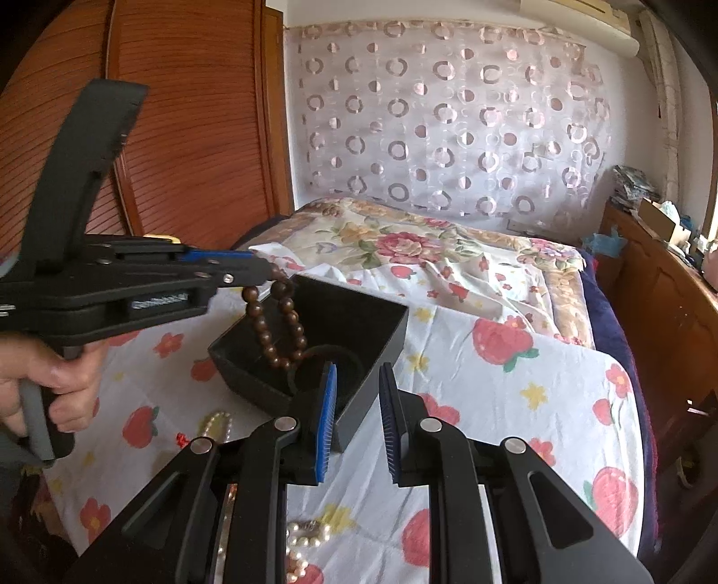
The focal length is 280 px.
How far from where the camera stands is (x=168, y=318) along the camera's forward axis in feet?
0.29

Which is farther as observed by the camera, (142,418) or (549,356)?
(549,356)

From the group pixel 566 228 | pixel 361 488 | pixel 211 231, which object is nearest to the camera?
pixel 361 488

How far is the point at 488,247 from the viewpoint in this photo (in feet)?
3.37

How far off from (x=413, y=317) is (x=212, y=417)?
239 mm

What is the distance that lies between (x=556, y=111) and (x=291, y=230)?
1819 millimetres

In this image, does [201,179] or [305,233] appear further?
[305,233]

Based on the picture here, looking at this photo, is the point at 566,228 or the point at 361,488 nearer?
the point at 361,488

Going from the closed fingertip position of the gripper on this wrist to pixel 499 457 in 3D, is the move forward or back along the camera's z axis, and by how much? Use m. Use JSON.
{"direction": "back", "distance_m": 0.063}

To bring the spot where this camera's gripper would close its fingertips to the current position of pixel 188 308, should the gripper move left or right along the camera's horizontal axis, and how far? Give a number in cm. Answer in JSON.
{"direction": "left", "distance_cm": 7.0}

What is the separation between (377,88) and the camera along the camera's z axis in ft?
4.91

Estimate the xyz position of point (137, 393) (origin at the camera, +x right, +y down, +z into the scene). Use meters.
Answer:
(-0.244, 0.100, 0.222)

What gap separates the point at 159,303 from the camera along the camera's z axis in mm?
84

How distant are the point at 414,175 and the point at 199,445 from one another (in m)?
2.04

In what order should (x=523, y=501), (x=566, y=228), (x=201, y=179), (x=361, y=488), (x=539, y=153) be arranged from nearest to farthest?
(x=523, y=501) → (x=361, y=488) → (x=201, y=179) → (x=539, y=153) → (x=566, y=228)

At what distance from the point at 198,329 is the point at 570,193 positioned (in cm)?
211.2

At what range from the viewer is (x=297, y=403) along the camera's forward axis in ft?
0.30

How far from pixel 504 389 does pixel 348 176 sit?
6.773 ft

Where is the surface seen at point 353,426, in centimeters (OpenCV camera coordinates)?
(-0.3, 9.2, 19.2)

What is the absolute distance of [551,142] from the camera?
1.25m

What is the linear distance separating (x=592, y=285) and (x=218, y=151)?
1561mm

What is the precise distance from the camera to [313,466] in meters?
0.06

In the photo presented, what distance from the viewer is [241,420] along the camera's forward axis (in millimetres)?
212

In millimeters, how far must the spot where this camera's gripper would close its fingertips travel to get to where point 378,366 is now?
72

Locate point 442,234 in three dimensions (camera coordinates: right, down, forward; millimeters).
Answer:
(368, -297, 1145)

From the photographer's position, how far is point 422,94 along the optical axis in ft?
4.67

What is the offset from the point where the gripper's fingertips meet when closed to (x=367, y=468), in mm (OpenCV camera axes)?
(6, 87, 52)
